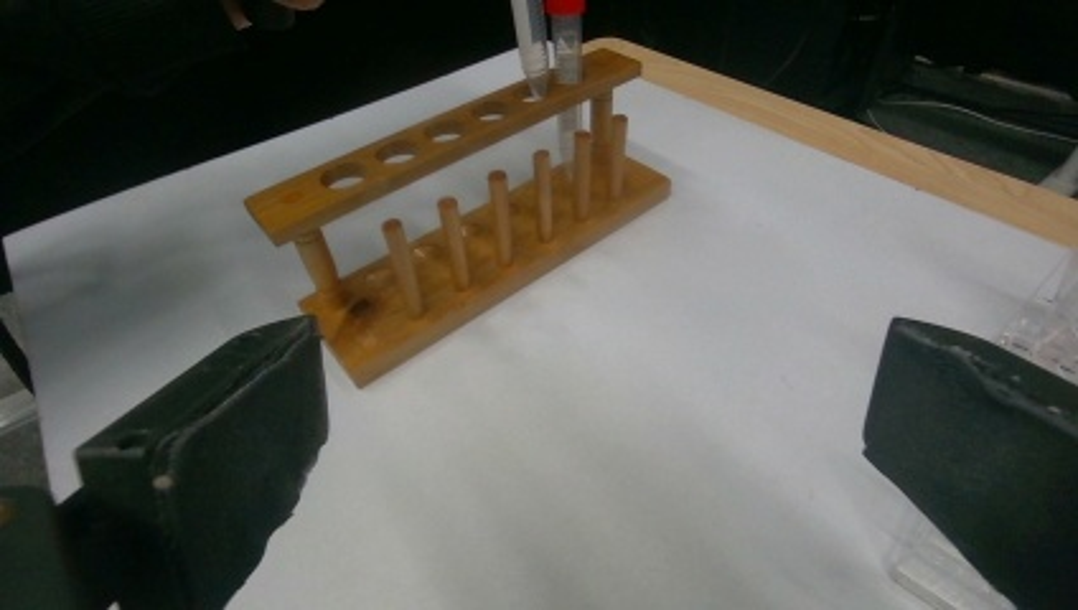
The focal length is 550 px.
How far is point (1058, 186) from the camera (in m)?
1.309
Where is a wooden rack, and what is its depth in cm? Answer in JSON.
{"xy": [387, 308], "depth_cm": 30.1}
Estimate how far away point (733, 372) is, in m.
0.276
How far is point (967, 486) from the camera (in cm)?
7.1
